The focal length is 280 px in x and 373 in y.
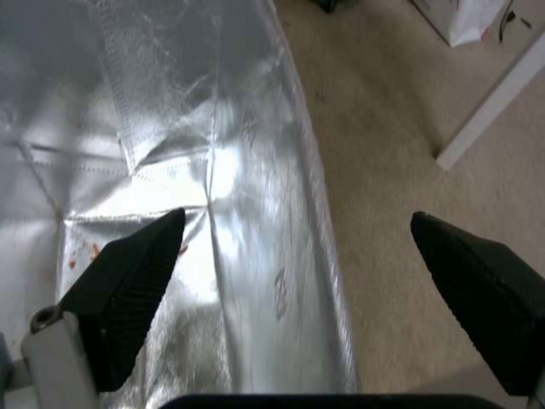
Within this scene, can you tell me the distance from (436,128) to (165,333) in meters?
0.656

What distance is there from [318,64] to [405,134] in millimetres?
230

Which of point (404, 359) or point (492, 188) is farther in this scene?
point (492, 188)

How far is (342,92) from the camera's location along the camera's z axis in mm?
616

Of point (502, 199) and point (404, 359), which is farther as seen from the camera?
point (502, 199)

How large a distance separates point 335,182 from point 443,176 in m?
0.251

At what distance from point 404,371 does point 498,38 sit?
106.8 cm

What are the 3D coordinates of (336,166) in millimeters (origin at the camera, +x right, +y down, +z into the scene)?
(114, -54, 503)

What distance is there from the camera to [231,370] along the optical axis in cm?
32.9

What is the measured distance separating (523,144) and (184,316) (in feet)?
2.810

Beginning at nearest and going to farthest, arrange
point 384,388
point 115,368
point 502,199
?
1. point 115,368
2. point 384,388
3. point 502,199

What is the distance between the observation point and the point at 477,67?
2.761 feet

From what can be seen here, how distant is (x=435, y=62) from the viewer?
2.590 feet

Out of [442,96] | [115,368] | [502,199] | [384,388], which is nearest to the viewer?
[115,368]

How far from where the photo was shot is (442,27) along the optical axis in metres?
0.868

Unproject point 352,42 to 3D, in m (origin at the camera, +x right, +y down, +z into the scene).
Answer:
(0.204, -0.320, 0.719)

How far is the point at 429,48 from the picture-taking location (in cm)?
81.5

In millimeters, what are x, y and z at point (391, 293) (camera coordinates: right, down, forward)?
(173, 97, 406)

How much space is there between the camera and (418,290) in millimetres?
419

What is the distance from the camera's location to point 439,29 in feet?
2.873

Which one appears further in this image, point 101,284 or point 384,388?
point 384,388

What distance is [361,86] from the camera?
2.123ft

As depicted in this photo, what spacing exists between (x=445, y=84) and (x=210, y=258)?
2.406 feet
